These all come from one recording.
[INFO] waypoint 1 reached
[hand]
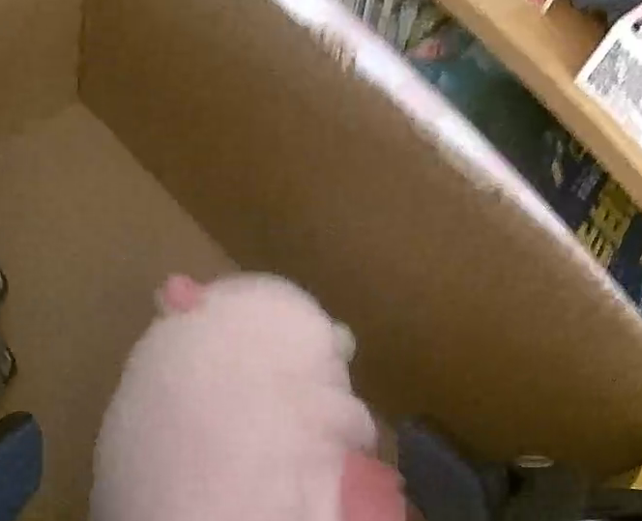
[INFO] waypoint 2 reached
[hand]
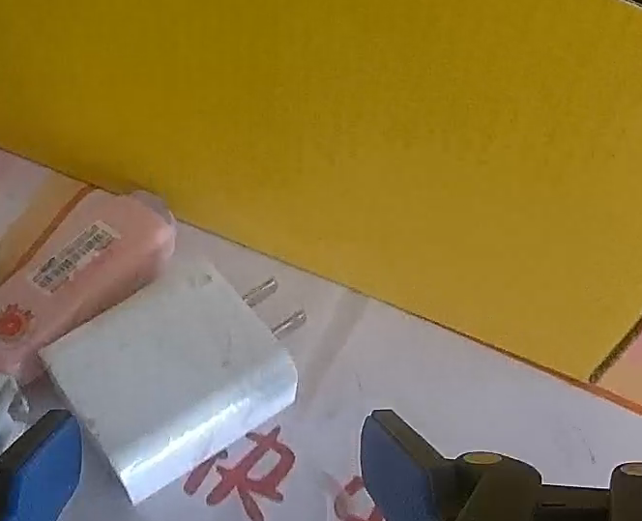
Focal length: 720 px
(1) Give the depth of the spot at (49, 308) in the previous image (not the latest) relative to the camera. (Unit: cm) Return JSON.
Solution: {"result_cm": 23.3}
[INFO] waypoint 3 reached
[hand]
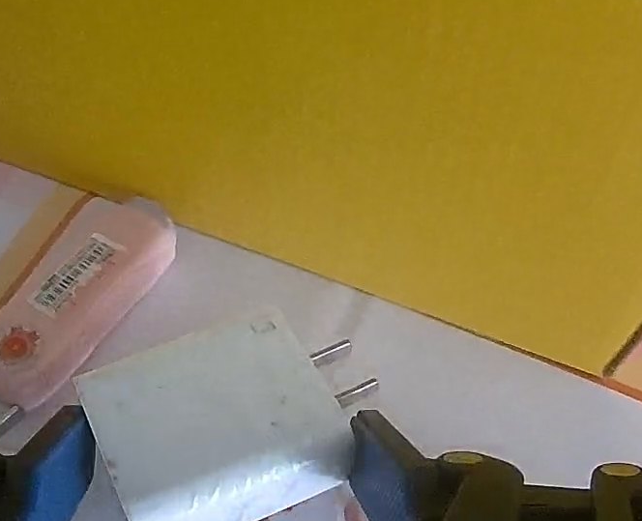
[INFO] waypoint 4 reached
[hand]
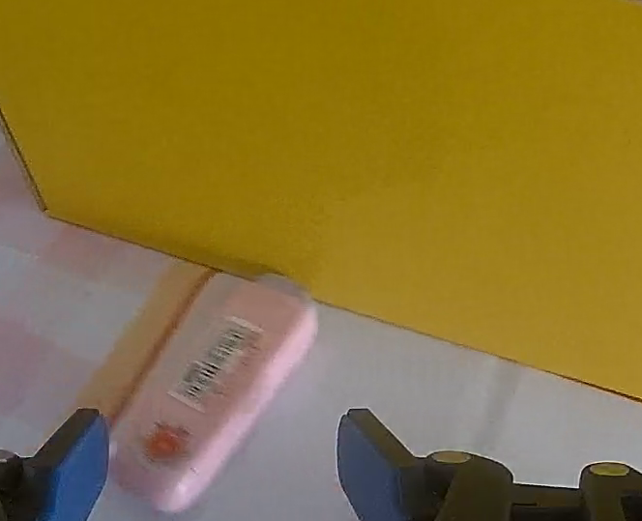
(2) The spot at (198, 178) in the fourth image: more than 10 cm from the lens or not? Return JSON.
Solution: {"result": true}
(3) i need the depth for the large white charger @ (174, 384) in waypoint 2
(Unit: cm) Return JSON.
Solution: {"result_cm": 16.7}
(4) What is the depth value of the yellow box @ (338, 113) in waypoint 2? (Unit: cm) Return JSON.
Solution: {"result_cm": 16.2}
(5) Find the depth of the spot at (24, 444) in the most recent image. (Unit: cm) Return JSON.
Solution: {"result_cm": 18.9}
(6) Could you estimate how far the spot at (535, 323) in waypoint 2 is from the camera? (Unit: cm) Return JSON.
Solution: {"result_cm": 19.3}
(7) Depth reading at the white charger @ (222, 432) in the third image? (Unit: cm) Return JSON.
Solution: {"result_cm": 13.2}
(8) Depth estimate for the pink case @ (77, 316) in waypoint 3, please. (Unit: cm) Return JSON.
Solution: {"result_cm": 18.4}
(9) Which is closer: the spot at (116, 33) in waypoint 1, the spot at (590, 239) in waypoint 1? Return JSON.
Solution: {"result": "spot at (116, 33) in waypoint 1"}
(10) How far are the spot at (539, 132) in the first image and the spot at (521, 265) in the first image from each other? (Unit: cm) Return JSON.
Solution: {"result_cm": 29.2}
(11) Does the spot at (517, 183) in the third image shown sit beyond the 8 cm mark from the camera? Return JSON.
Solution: {"result": true}
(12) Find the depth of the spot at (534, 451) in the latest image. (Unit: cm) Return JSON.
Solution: {"result_cm": 18.5}
